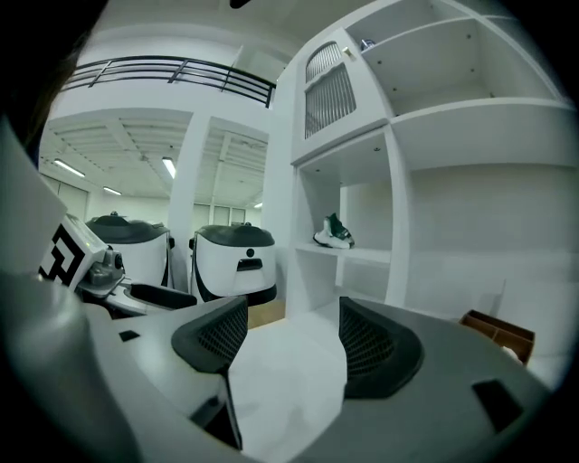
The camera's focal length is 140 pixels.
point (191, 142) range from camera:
1.102 m.
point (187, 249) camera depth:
1.147 m.
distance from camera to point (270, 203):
1.341 m.
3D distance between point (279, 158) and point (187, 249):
1.259 m.
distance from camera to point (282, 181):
1.158 m.
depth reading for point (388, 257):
0.200 m.
